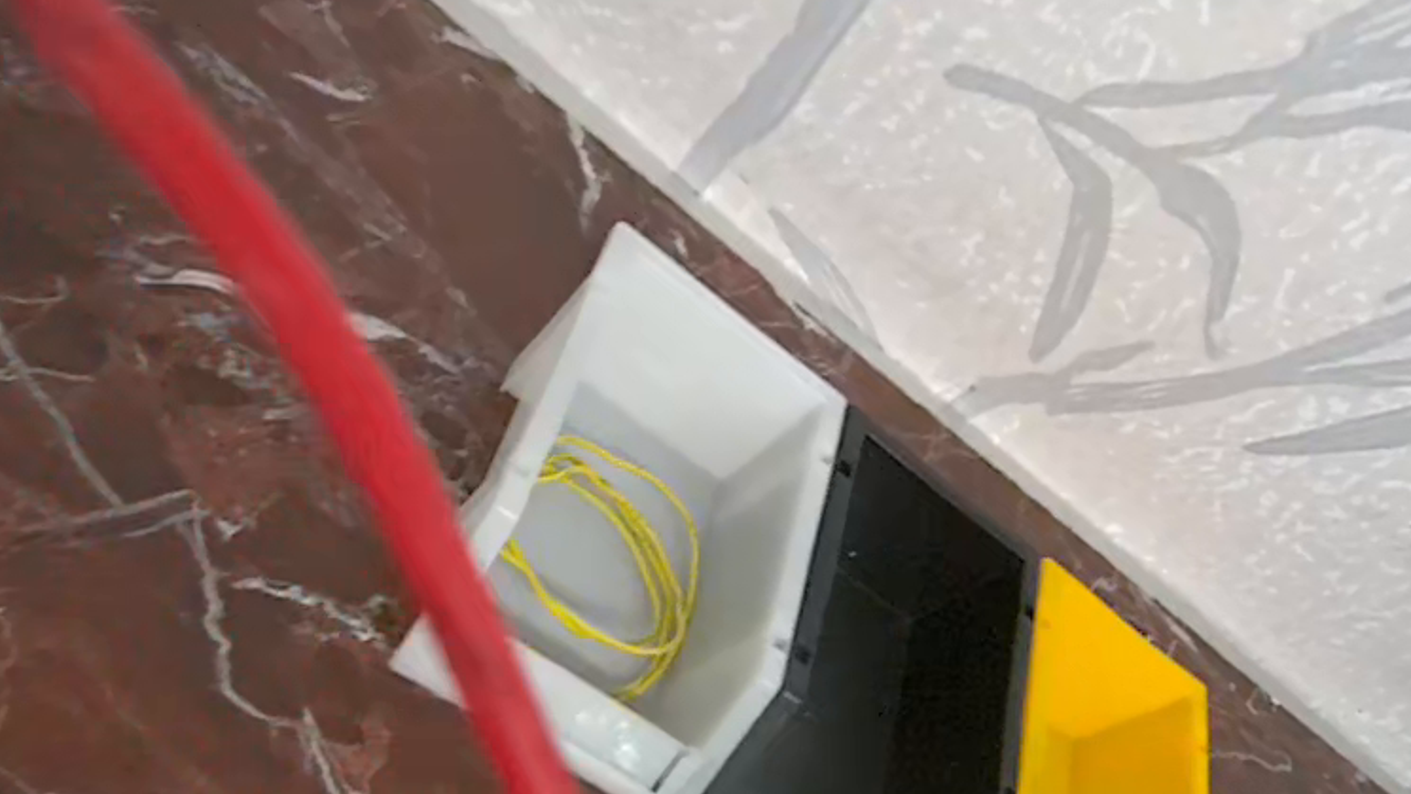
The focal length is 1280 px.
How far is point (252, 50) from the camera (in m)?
0.525
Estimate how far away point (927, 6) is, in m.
0.592
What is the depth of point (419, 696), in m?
0.467
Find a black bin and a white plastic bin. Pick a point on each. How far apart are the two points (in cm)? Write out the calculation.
Black bin: pixel (868, 732), depth ≈ 59.1 cm
White plastic bin: pixel (654, 376), depth ≈ 54.9 cm
Gap across the image ≈ 17.6 cm
Depth gap = 59.1 - 54.9 = 4.2 cm
Distance = √(gap across the image² + depth gap²) = √(17.6² + 4.2²) = 18.1 cm
